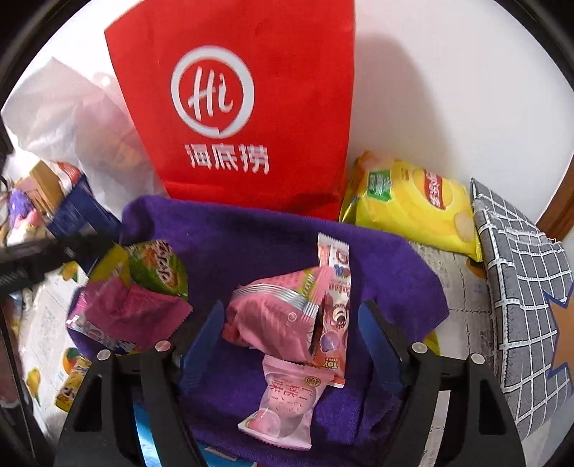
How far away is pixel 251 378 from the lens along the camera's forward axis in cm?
15.3

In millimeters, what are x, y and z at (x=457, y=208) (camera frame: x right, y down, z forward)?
(197, -43, 206)

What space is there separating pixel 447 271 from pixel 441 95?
0.217 meters

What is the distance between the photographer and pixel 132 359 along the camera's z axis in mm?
61

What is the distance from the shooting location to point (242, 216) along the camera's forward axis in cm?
22.0

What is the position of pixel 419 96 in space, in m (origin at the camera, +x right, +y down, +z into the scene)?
(0.157, -0.182, 0.192)

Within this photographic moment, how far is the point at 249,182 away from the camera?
20.5 centimetres

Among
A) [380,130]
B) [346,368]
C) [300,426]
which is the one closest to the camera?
[300,426]

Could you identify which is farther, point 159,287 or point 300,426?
point 159,287

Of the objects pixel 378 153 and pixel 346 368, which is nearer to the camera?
pixel 346 368

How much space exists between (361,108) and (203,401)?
353 mm

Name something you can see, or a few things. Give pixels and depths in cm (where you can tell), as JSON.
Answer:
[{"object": "narrow orange-pink stick packet", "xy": [334, 305], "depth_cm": 16.5}, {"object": "red bag", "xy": [244, 108], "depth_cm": 14.4}, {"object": "magenta packet", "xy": [133, 316], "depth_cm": 14.0}, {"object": "grey checked cloth box", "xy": [520, 287]}, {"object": "pale pink packet", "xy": [287, 406], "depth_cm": 12.3}, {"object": "green packet", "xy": [158, 269], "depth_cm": 18.5}]

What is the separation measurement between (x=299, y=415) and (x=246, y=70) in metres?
0.246

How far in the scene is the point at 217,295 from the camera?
0.657ft

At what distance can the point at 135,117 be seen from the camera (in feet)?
0.534

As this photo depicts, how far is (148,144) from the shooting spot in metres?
0.194

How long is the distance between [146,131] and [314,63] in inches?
7.40

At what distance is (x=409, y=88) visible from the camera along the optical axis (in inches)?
7.47
